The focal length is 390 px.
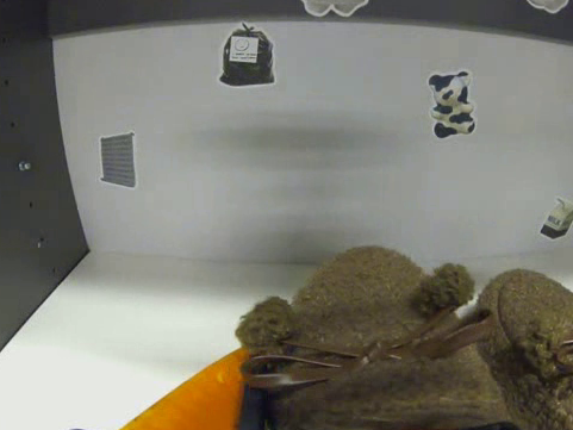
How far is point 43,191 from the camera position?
0.247 metres

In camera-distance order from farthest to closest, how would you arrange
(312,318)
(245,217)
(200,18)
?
(245,217) > (200,18) > (312,318)

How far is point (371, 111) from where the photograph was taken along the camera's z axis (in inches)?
10.00

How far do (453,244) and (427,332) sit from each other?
8.65 inches

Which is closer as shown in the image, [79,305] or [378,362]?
[378,362]

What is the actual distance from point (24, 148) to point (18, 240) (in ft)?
0.242

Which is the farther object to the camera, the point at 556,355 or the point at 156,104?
the point at 156,104

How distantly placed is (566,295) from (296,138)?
210 millimetres

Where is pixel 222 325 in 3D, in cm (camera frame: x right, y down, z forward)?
(-4.4, 8.8, 25.1)

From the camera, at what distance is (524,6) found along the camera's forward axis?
201mm

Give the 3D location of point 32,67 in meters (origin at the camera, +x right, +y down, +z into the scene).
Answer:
(-0.185, -0.114, 0.211)

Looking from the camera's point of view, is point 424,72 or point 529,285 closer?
point 529,285

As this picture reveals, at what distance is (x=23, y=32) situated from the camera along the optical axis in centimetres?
18.9

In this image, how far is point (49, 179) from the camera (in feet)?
0.834

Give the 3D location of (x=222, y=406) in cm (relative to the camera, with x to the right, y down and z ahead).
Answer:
(-1.8, 6.4, 9.7)

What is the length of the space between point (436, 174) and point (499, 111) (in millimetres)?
76

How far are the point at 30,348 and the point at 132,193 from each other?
0.543 ft

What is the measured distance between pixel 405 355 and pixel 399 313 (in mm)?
23

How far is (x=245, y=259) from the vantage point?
0.331 metres

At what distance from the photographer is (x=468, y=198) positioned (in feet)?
0.956

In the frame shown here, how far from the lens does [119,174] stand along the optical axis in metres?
0.287

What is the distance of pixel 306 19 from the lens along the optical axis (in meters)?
0.219

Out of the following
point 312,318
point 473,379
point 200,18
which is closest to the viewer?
point 473,379
